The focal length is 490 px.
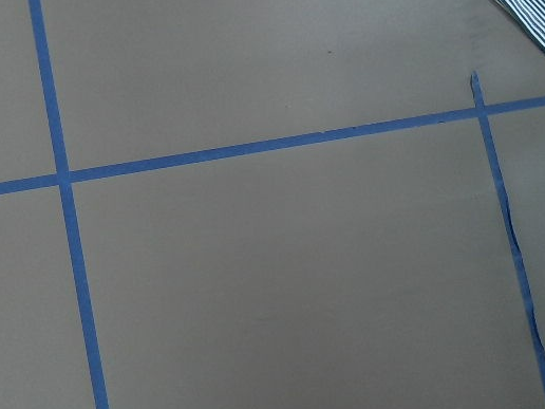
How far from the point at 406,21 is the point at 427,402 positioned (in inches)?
14.33

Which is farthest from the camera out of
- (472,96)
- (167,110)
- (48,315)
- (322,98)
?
(472,96)

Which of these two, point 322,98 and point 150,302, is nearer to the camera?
point 150,302

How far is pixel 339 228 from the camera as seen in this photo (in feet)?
1.492

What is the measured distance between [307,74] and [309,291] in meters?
0.202

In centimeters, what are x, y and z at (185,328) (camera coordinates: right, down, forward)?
(-7.5, 10.6, 41.6)

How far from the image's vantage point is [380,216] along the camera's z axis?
1.523 ft

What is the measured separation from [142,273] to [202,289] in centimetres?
5.3

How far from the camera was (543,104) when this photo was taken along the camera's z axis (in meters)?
0.515

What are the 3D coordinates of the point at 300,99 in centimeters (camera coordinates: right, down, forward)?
(2.6, -9.8, 46.3)

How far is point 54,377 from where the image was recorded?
39.0cm

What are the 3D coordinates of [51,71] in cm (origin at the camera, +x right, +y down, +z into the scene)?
(-19.2, -11.5, 42.0)

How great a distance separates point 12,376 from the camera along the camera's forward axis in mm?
384

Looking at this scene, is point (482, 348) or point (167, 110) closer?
point (167, 110)

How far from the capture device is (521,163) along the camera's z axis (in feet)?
1.644

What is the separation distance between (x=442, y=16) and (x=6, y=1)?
410 mm

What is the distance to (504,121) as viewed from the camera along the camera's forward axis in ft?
1.652

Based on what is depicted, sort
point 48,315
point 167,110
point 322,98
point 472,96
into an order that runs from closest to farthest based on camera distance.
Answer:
1. point 48,315
2. point 167,110
3. point 322,98
4. point 472,96

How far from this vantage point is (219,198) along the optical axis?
0.436 meters

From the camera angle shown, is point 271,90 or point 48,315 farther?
point 271,90

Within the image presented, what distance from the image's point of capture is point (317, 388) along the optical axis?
0.432m

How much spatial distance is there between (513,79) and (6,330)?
0.529 metres

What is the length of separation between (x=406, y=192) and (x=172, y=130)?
22.5cm
